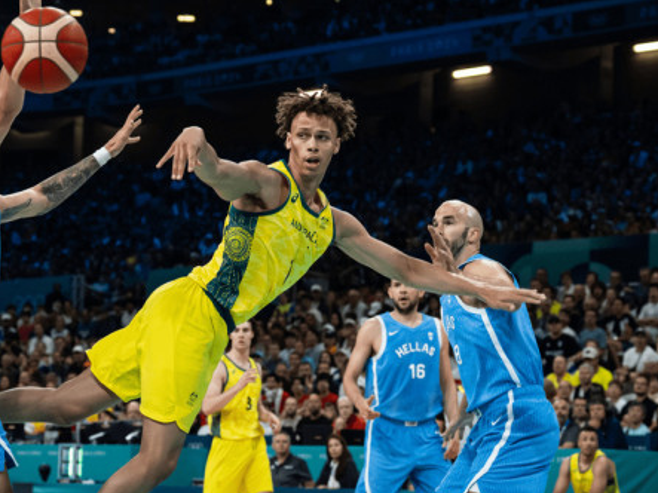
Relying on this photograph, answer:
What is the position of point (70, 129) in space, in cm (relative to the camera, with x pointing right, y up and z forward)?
(-849, 383, 3982)

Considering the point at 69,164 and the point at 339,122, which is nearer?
the point at 339,122

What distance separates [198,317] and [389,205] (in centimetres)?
2167

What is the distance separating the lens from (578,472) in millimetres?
12530

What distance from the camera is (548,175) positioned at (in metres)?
25.8

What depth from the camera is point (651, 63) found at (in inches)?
1220

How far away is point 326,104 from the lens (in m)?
6.65

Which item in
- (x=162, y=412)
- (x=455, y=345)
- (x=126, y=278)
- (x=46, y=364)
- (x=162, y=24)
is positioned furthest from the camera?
(x=162, y=24)

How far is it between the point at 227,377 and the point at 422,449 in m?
2.78

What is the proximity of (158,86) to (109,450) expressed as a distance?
21.0m

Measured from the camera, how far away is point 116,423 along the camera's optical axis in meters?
15.7

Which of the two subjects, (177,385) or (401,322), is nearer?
(177,385)

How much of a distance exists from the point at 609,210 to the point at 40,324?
36.8 ft

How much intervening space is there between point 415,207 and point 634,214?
579 centimetres

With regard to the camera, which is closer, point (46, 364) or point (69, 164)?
point (46, 364)

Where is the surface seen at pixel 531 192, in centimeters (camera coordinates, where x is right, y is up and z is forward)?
(412, 111, 2519)

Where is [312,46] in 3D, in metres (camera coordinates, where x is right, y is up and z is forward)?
(-0.43, 5.21, 31.90)

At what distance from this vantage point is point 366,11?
32.4 meters

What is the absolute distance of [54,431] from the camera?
56.0ft

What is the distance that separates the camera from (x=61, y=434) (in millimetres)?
16940

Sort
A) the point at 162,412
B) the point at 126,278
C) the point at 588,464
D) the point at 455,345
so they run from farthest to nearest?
the point at 126,278 → the point at 588,464 → the point at 455,345 → the point at 162,412

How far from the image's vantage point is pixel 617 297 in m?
18.0

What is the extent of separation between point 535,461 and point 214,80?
27.6m
